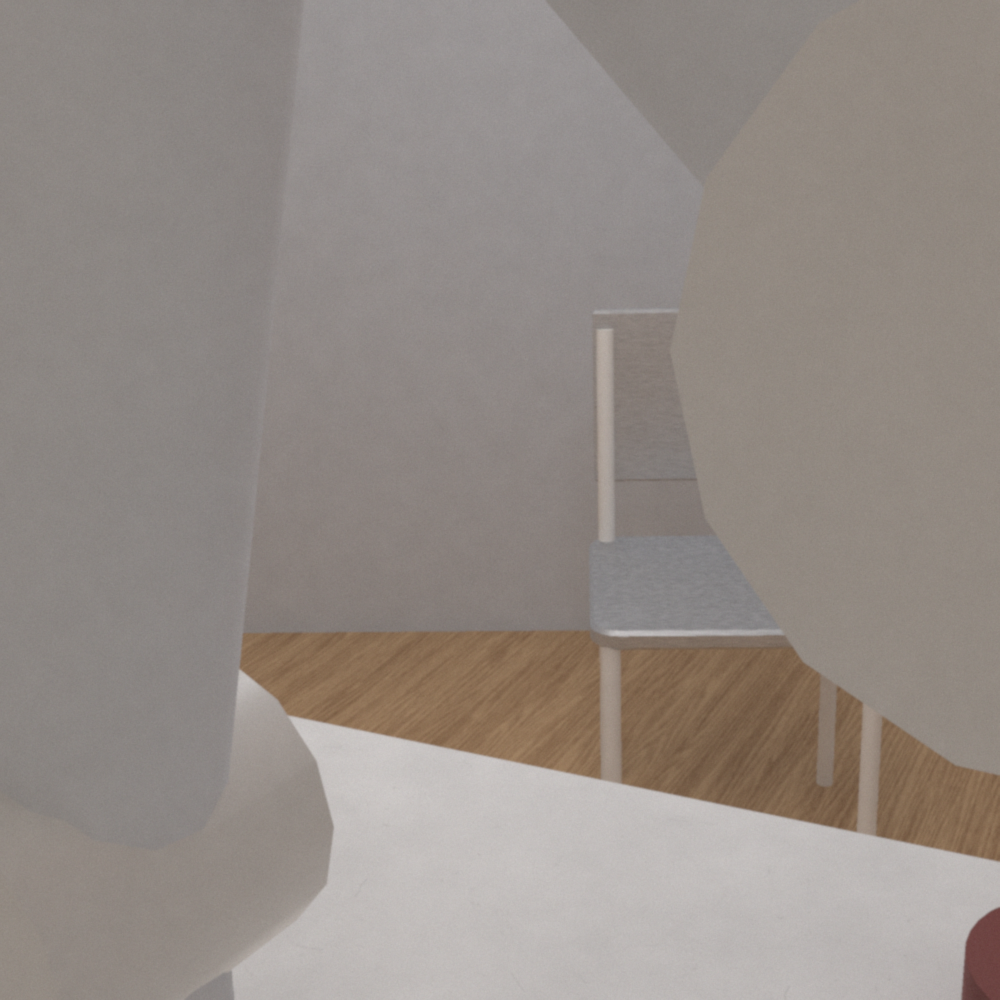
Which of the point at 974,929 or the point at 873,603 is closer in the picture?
the point at 873,603

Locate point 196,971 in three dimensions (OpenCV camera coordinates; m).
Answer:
(-0.093, 0.144, 0.459)

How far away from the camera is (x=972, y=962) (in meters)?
0.60

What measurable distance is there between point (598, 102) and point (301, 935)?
249.7 cm

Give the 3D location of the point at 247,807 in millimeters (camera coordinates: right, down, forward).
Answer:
(-79, 96, 470)

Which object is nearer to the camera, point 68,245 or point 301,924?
point 68,245

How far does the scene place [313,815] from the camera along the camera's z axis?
19.43 inches

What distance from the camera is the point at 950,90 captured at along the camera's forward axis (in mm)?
176

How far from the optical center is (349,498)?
10.723ft

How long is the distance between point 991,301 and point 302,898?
1.238 feet

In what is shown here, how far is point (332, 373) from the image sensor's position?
3184mm

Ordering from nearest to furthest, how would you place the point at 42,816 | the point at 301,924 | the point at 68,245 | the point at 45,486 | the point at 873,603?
the point at 873,603
the point at 68,245
the point at 45,486
the point at 42,816
the point at 301,924

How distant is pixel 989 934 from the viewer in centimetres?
61.6

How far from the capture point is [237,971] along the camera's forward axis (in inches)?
27.08

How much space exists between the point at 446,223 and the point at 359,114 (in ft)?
0.91

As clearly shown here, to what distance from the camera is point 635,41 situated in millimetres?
233

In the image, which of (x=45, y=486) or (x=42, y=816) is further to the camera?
(x=42, y=816)

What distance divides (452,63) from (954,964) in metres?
2.56

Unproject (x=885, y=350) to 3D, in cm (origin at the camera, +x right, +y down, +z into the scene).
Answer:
(4.8, -1.9, 18.9)

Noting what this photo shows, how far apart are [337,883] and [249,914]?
0.947 ft

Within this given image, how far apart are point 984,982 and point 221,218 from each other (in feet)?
1.40

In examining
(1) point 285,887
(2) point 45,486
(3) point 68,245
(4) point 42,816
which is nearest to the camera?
(3) point 68,245

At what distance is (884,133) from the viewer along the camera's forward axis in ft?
0.59
